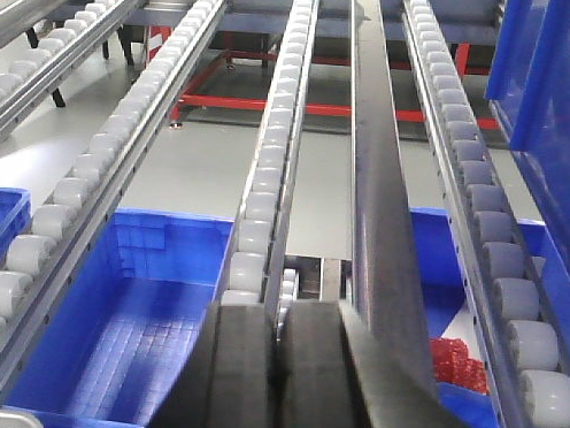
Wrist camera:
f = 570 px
Along the optical axis, the surface at x=505, y=275 is offset behind the surface at x=399, y=311 by 5.8 cm.
The real-world distance between the surface at x=484, y=234 and the surface at x=143, y=265 is approximately 82.6 cm.
The direct distance between the surface at x=525, y=10 and the surface at x=262, y=344 works out to 51.6 cm.
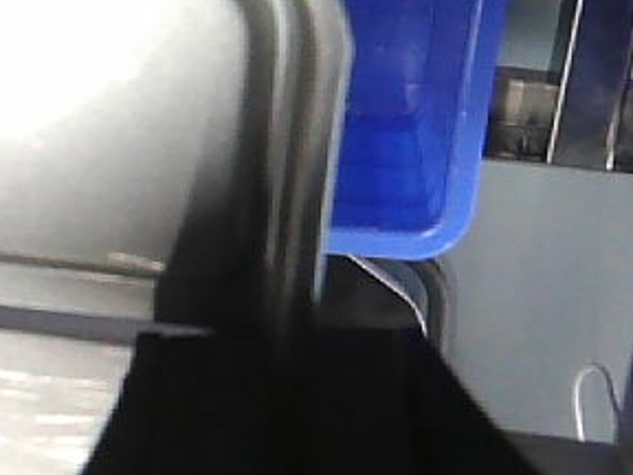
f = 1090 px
The real-world distance between the surface at x=36, y=40 and the surface at x=201, y=163 is approximately 2.1 cm.
The direct distance between the surface at x=218, y=352 and the surface at x=328, y=7 works out to 3.6 cm.
